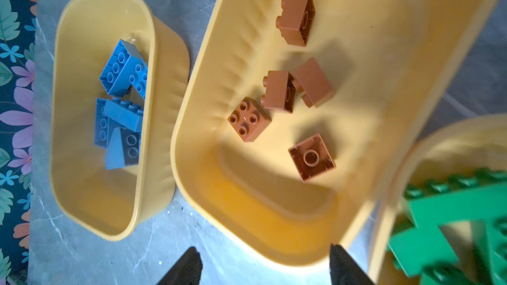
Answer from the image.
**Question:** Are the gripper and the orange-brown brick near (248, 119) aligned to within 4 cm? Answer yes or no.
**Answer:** Yes

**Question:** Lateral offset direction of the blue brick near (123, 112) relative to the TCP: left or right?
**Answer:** Left

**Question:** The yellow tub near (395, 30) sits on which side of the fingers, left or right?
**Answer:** Right

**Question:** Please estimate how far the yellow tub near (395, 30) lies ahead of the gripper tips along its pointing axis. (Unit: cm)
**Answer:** Approx. 12.4 cm

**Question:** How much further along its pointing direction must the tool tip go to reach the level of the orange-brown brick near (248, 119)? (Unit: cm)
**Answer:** Approx. 11.9 cm

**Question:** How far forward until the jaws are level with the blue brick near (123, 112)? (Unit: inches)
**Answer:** Approx. 6.7 in

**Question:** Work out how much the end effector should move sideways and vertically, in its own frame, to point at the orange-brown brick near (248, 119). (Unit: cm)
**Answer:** 1.0 cm left, 2.3 cm up

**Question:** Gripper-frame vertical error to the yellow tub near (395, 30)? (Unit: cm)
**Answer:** 9.5 cm up

